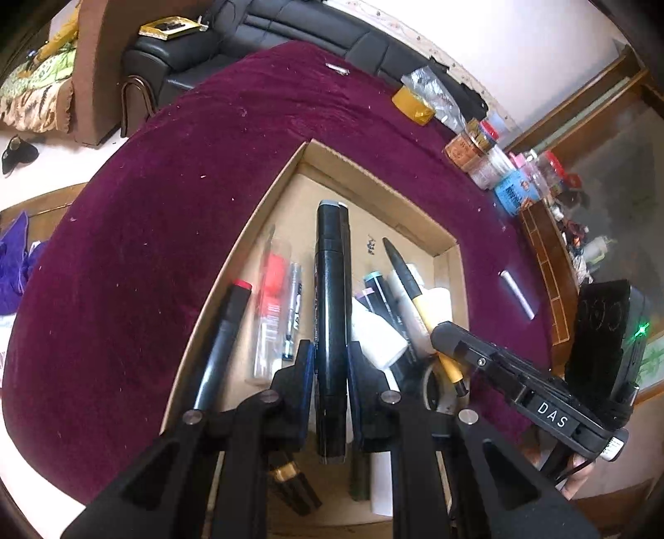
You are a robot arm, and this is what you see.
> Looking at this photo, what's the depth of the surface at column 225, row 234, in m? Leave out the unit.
0.176
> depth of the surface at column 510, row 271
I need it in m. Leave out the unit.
0.447
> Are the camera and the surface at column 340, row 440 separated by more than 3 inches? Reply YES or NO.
YES.
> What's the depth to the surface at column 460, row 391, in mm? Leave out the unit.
150
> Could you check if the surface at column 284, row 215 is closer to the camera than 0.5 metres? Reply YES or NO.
YES.
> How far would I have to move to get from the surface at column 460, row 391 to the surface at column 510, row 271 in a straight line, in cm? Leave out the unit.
42.9
